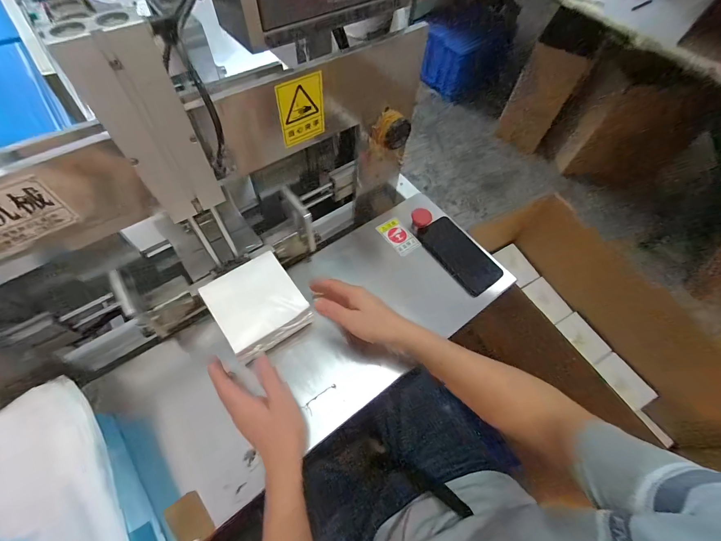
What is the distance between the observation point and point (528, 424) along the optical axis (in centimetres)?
40.9

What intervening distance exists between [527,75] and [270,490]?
1.798 meters

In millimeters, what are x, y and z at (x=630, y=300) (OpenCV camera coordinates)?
(566, 63, 672)

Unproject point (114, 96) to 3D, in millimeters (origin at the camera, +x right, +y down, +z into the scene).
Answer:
(-186, -132, 244)

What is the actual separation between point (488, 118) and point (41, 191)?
74.46 inches

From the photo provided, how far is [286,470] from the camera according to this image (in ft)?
1.180

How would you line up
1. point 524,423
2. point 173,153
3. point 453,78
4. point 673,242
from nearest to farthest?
point 173,153 → point 524,423 → point 673,242 → point 453,78

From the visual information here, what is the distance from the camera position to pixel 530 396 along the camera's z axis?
1.344 feet

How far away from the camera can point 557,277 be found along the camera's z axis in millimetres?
832

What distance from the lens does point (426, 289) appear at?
2.569 feet

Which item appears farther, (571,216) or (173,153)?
(571,216)

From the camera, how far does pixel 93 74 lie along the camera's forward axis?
227 millimetres

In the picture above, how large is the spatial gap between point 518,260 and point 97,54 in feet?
3.013

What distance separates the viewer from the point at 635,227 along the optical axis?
0.592 m

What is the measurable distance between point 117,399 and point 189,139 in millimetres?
450

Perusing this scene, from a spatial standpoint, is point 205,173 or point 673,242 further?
point 673,242

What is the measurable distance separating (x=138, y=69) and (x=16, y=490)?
44.1cm

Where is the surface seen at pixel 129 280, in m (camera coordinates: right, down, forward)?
(-0.395, 0.018, 0.551)

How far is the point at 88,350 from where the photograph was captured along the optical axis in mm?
500

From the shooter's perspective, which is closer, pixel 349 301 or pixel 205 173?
pixel 205 173

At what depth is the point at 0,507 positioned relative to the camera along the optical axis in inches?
13.10

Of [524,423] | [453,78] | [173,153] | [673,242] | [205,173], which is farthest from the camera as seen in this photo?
[453,78]

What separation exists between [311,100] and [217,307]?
29.4cm
